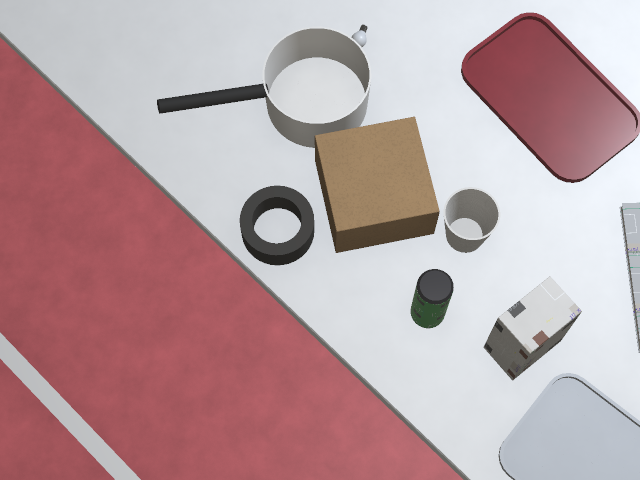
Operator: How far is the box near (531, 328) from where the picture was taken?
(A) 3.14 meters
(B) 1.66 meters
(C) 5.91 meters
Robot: B
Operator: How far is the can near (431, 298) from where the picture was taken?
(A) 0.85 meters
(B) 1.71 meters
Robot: B
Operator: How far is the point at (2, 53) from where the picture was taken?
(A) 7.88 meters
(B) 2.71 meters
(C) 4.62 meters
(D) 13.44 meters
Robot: B
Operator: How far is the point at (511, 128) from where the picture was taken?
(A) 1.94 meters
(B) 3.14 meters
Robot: A
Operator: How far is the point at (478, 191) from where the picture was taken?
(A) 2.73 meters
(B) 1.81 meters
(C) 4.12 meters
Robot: B
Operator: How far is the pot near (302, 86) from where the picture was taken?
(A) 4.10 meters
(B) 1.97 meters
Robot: B
